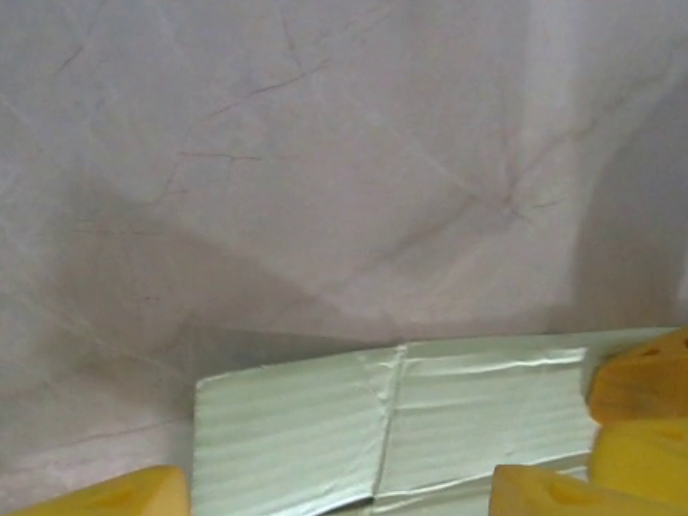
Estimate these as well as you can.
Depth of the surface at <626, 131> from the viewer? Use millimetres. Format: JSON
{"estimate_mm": 140}

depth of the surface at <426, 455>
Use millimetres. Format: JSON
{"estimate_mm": 139}

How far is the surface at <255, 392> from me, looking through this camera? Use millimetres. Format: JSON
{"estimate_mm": 114}

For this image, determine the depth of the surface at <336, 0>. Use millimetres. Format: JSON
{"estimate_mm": 100}

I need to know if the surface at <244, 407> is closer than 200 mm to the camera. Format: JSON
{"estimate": true}

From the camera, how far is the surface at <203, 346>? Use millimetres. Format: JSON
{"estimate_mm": 107}

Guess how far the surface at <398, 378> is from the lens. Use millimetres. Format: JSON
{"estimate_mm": 129}

